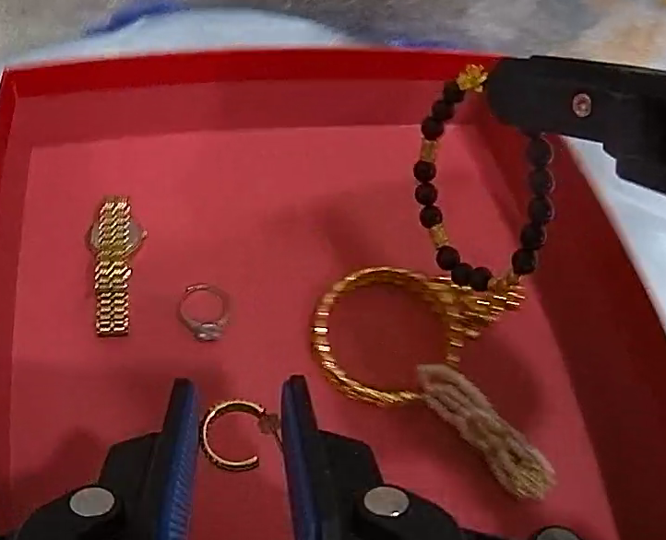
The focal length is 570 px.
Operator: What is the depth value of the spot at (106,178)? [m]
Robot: 0.233
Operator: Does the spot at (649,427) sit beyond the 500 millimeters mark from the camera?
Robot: nope
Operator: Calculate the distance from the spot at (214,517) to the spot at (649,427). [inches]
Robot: 6.6
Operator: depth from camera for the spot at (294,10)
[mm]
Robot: 267
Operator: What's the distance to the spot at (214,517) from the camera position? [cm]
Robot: 17.0
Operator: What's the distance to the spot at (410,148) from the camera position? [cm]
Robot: 27.9
